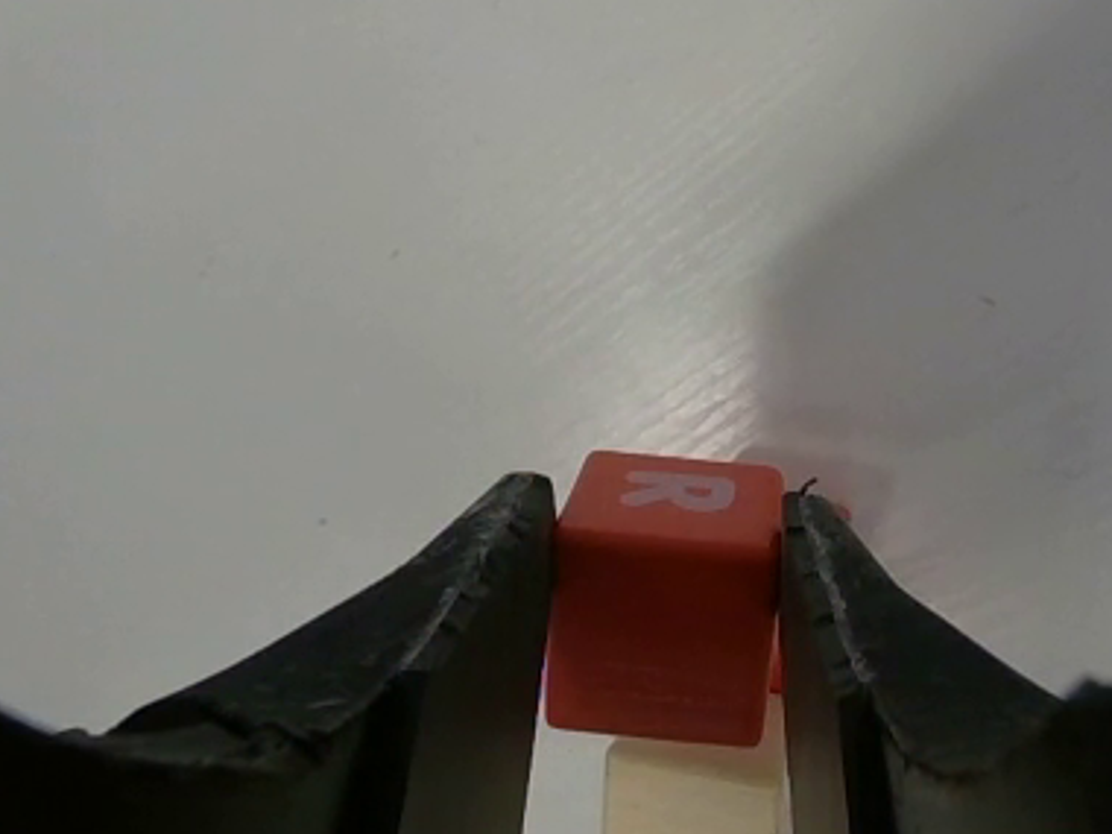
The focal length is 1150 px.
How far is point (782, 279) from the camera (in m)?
0.226
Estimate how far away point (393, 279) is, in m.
0.246
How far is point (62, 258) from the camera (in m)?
0.266
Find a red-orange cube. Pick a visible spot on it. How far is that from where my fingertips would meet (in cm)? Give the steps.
Where the fingertips would meet: pixel (664, 517), depth ≈ 14.9 cm
Red-orange cube: pixel (662, 627), depth ≈ 14.4 cm
Ahead = object depth - fingertip depth = 14.4 - 14.9 = -0.5 cm
Right of the fingertips ≈ 0.0 cm
Down from the fingertips ≈ 1.3 cm
Distance = sqrt(ahead^2 + right^2 + down^2) = sqrt((-0.5)^2 + 0.0^2 + 1.3^2) = 1.4 cm
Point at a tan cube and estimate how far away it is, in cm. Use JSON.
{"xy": [695, 832], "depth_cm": 18.6}
